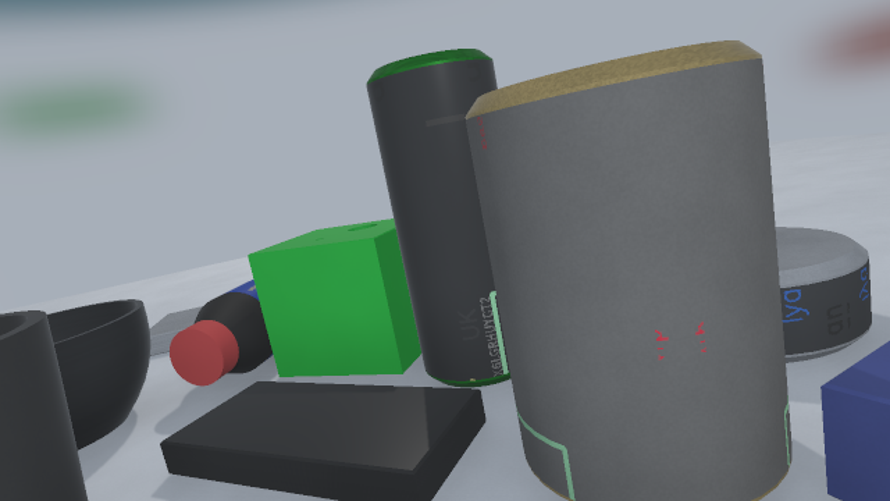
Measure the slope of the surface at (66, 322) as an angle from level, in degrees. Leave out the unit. 88
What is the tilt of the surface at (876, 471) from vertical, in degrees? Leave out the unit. 0
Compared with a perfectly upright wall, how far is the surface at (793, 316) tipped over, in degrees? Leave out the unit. 0
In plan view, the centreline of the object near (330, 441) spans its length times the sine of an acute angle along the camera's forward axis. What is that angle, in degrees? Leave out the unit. 26
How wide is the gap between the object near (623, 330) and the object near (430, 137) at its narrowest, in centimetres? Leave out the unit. 3.2
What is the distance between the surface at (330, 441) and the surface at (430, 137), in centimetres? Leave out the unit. 11.3
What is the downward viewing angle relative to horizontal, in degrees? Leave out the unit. 10
